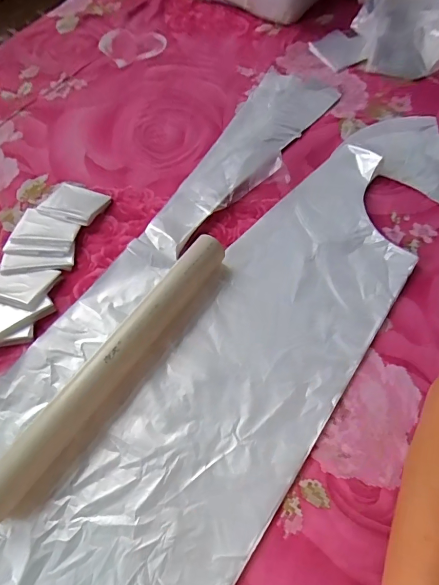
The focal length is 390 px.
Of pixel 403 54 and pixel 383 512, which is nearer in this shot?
pixel 383 512

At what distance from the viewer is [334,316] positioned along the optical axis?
44.2 centimetres

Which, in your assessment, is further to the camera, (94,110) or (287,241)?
(94,110)

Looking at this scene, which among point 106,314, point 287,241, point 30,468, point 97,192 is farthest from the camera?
point 97,192

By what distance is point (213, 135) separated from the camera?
646mm

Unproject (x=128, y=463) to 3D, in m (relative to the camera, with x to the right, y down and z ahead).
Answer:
(-0.088, 0.169, 0.354)

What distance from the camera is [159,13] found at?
32.06 inches

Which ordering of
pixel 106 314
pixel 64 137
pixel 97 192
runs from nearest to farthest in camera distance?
pixel 106 314
pixel 97 192
pixel 64 137

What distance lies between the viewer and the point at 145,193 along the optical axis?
0.571 meters

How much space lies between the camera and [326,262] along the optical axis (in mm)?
488

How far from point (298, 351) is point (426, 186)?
317 mm

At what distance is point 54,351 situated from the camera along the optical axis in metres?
0.420

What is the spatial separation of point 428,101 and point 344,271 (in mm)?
363

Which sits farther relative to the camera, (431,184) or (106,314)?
(431,184)

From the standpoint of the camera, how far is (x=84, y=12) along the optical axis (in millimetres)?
840

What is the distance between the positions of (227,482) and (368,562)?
137 millimetres

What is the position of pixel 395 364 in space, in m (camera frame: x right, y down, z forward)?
(0.188, 0.083, 0.419)

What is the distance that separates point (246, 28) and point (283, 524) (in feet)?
2.712

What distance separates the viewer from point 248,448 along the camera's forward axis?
36.3cm

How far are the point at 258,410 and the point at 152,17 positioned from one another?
2.494ft

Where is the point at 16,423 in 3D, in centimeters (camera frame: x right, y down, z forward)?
(-20.7, 13.7, 37.5)

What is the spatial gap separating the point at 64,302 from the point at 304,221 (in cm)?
31.4

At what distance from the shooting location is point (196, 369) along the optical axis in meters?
0.413
